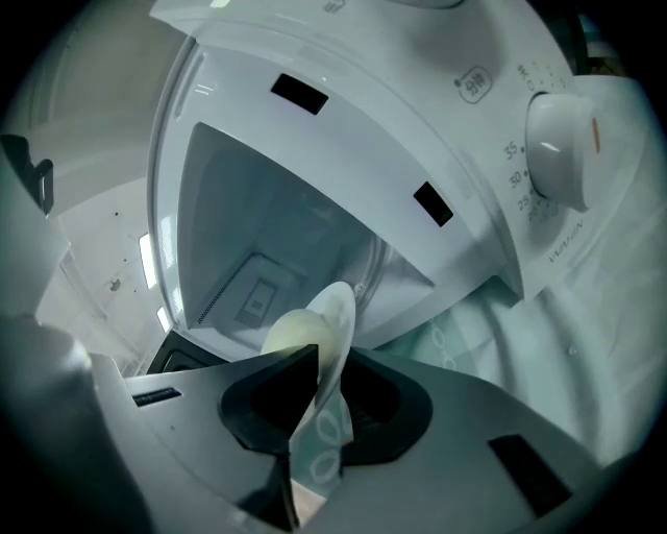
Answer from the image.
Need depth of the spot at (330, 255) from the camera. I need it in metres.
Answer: 0.358 m
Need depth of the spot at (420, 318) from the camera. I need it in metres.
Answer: 0.120 m
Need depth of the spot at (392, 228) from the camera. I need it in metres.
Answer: 0.078 m
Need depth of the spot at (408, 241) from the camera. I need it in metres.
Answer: 0.081 m
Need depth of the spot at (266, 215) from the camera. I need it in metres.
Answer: 0.329 m
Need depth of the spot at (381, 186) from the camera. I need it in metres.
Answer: 0.066 m
